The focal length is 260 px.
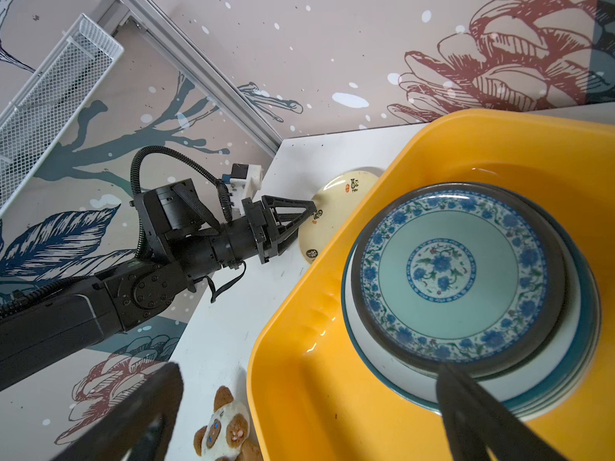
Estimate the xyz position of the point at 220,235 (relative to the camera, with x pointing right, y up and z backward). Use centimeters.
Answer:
(-11.6, -0.6, -34.7)

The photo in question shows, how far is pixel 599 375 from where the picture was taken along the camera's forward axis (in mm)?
177

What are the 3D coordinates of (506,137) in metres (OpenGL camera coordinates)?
(0.177, 0.078, -0.228)

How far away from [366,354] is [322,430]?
0.110m

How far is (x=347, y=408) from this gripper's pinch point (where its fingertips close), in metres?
0.220

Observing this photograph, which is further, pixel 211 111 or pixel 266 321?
pixel 211 111

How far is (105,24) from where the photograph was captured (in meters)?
0.411

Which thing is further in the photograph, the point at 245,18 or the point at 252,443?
the point at 245,18

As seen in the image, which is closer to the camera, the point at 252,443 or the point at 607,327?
the point at 607,327

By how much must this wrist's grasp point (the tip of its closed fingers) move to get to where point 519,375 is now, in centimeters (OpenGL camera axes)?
(13.3, -3.6, -6.6)

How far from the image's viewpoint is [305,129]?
0.562 m

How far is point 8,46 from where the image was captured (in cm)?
37.3

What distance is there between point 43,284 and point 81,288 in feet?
0.987

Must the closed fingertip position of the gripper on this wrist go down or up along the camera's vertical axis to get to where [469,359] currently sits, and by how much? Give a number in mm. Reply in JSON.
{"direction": "down", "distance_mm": 34}

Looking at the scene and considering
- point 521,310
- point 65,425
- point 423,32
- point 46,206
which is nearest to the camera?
point 521,310

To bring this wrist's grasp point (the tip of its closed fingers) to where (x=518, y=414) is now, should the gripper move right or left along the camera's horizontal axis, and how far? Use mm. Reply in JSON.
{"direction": "right", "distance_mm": 131}

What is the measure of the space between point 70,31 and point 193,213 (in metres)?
0.298

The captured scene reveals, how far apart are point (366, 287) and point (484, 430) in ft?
0.583

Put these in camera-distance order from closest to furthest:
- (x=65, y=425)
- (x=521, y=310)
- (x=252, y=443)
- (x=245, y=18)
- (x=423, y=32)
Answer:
(x=521, y=310) < (x=423, y=32) < (x=252, y=443) < (x=245, y=18) < (x=65, y=425)

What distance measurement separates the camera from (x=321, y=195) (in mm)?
422

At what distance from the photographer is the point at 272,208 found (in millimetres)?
365

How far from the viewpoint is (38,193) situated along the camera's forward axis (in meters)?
0.419

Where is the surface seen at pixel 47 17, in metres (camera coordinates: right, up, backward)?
(-0.393, 0.303, -0.391)

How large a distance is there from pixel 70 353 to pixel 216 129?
463 millimetres

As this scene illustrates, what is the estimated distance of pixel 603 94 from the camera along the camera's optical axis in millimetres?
250

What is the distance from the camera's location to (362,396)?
26.7cm

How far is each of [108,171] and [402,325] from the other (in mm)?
538
